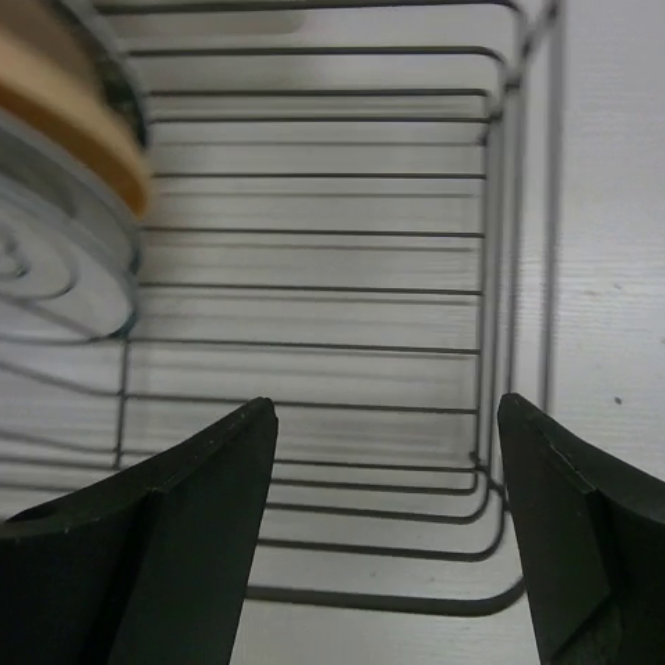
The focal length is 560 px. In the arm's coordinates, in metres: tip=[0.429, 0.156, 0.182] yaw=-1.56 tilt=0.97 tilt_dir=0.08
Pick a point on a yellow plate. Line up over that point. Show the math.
Yellow plate: at (2, 68)
Spot straight below the gripper: (433, 402)
Gap right in the image ≈ -0.142 m
Gap up in the image ≈ 0.121 m
Image right, in the arm's axes = (cos(yaw), sin(yaw)) = (cos(-1.56), sin(-1.56)) = (0.011, -1.000)
Image up, in the arm's axes = (-sin(yaw), cos(yaw)) = (1.000, 0.011)
Move = gap right × image right + gap up × image up = -0.142 × (0.011, -1.000) + 0.121 × (1.000, 0.011) = (0.119, 0.143) m
Goal = tip + move = (0.429, 0.156) + (0.119, 0.143) = (0.548, 0.299) m
Length of the move = √(0.119² + 0.143²) = 0.186 m
Lined up before the move (within 0.02 m)? 0.186 ≥ 0.02, so no
